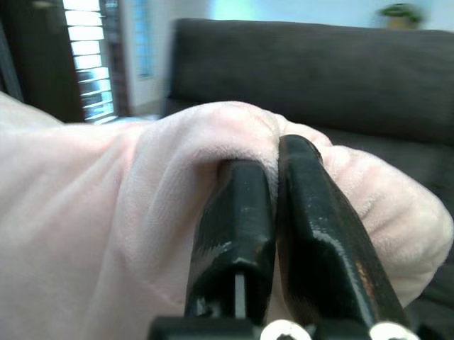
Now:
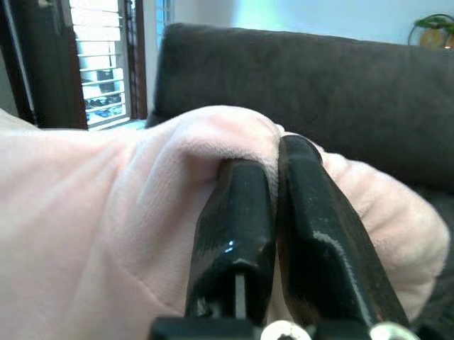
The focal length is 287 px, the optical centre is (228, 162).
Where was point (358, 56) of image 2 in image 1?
[339, 39]
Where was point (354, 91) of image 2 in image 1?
[338, 67]
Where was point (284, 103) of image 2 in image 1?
[284, 79]
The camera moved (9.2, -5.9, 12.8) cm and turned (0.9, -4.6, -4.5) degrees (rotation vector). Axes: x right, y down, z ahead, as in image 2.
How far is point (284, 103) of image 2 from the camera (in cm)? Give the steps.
Same point in image 1: (284, 79)
Lens distortion: small
With the camera's turn undone = (284, 79) rotated by (-0.9, 4.6, 4.5) degrees = (314, 88)
Disparity in x = 314 - 284 = 30 px
Pixels from centre = 314 - 228 = 86 px
Depth = (focal length * move right - pixels from centre * move ahead) / disparity = (287 * 9.2 - 86 * 12.8) / 30 = (2640.4 - 1100.8) / 30 = 1539.6 / 30 = 51.3 cm
